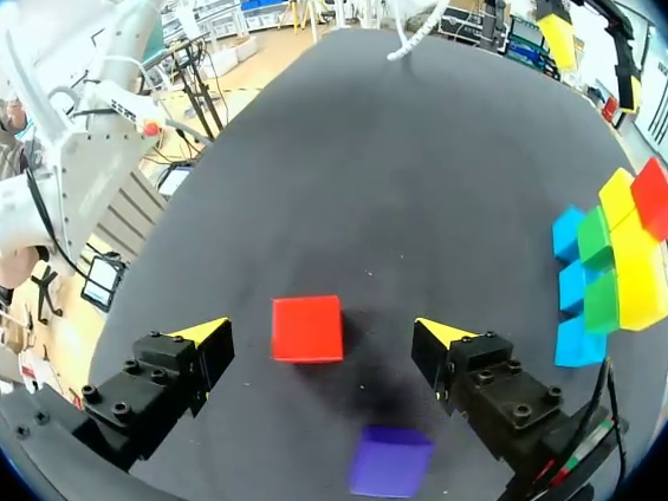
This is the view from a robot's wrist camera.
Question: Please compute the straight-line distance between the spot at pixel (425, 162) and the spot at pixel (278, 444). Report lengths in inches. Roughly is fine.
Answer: Best guess: 9 inches.

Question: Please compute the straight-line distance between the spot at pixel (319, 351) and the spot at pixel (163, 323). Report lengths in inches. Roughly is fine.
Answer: Best guess: 5 inches.

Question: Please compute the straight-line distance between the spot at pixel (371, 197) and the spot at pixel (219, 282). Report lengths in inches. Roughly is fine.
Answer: Best guess: 5 inches.

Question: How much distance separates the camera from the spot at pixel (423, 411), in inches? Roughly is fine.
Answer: Estimated at 4 inches.

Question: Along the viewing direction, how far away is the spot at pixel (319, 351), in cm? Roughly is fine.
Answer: 10 centimeters or so.

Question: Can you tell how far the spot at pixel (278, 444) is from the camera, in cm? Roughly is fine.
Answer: 10 centimeters or so.

